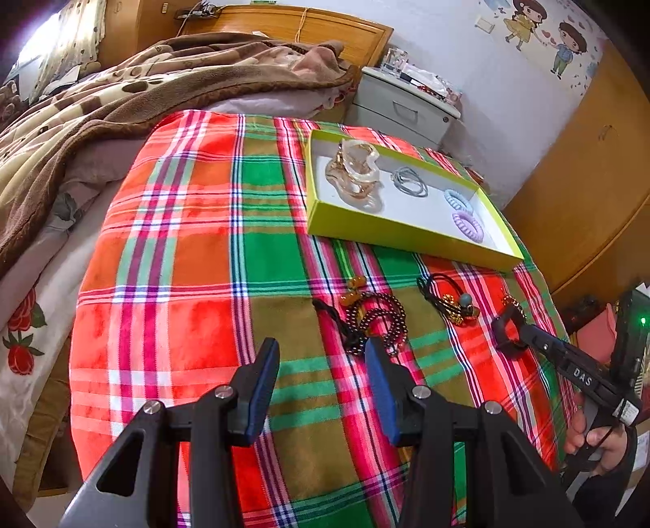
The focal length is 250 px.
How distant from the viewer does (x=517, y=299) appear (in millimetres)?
247

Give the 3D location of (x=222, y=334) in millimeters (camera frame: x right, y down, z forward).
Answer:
(-58, 32, 136)

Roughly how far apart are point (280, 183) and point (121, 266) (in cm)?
16.3

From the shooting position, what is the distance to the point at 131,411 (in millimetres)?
93

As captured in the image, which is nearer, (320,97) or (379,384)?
(379,384)

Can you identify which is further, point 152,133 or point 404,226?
point 152,133

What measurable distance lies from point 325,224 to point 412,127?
0.867m

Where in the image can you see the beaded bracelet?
[375,319]

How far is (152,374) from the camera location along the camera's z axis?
109 mm

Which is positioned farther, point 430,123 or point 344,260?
point 430,123

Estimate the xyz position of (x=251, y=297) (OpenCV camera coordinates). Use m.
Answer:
(-0.045, 0.011, 0.155)

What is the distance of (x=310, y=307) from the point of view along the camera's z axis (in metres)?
0.163

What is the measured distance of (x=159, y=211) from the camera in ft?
0.559

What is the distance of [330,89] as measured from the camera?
641 millimetres

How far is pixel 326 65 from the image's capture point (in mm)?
639

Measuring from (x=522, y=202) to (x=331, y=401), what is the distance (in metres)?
1.475

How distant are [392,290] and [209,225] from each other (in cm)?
15.2

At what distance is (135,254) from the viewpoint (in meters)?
0.143
